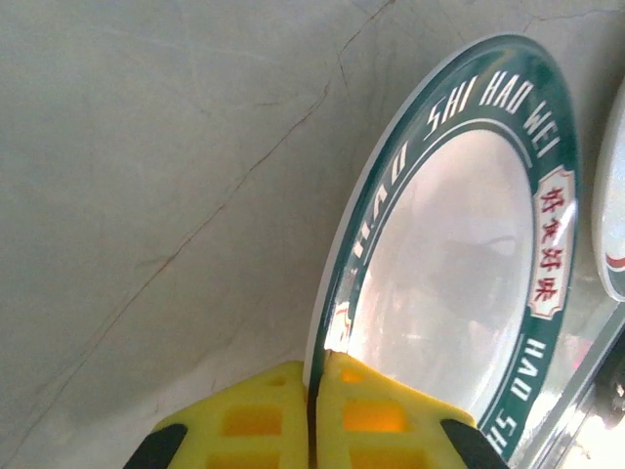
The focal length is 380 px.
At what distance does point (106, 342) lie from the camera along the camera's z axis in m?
0.083

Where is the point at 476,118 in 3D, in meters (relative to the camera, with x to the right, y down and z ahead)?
(0.057, -0.039, 0.129)

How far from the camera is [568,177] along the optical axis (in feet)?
0.557

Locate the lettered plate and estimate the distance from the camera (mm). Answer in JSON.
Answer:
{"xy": [449, 254], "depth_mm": 146}

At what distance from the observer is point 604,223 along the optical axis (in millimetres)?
202

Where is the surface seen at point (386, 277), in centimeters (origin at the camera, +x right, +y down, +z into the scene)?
(2.6, 1.4, 12.7)

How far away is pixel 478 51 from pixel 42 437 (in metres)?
0.138

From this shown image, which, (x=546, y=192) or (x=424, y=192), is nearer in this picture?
(x=424, y=192)

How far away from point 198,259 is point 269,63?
5.0 centimetres

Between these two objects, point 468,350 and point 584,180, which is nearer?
point 468,350

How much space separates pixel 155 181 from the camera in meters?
0.083

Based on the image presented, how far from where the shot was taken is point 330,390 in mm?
73

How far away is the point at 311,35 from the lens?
0.098 m

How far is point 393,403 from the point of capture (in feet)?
0.226

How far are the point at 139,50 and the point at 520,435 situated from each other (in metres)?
0.221

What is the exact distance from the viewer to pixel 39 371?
76mm

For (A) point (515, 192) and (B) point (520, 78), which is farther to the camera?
(A) point (515, 192)
